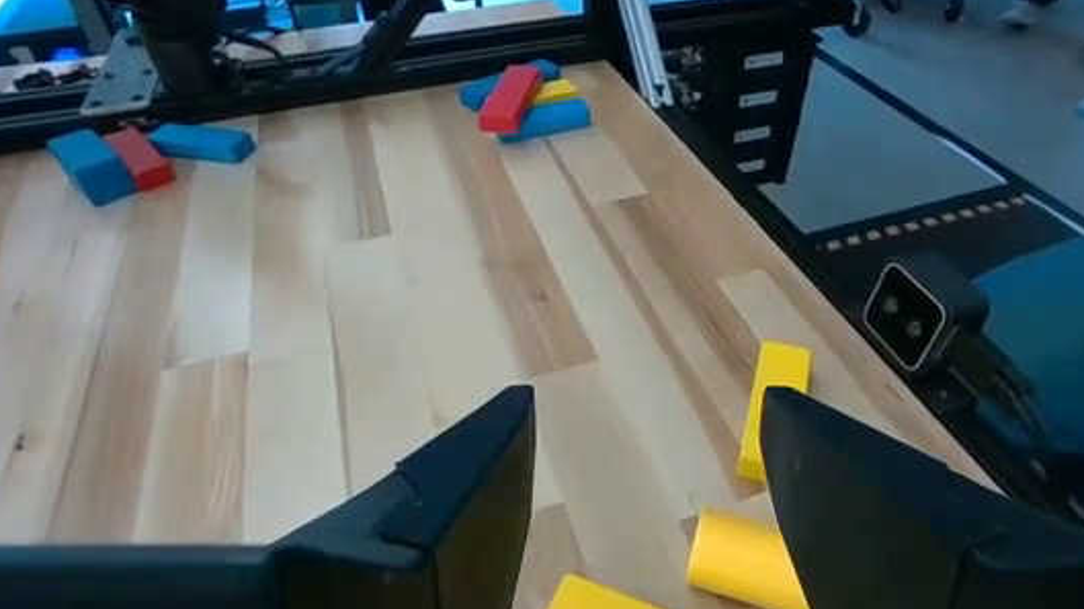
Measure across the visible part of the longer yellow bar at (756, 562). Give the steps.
Physical size ≈ 2.9 cm
Opposite edges: (743, 602), (768, 526)
Apparent size = √((768 - 743)² + (602 - 526)²) = 80 px
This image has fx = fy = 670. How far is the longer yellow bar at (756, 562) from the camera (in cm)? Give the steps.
Depth = focal length · physical size / apparent size = 670 · 2.9 / 80 = 24.3 cm
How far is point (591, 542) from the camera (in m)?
0.275
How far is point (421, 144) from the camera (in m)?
0.518
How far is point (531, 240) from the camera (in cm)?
42.8
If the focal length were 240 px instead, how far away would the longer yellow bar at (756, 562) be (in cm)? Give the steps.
Depth = focal length · physical size / apparent size = 240 · 2.9 / 80 = 8.7 cm
